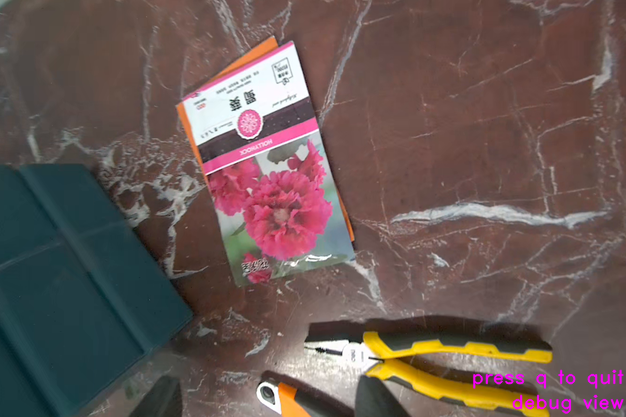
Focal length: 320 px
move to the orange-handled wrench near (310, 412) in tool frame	Right: 2 inches, then down: 8 inches, then forward: 5 inches.
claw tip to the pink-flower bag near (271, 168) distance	8 inches.
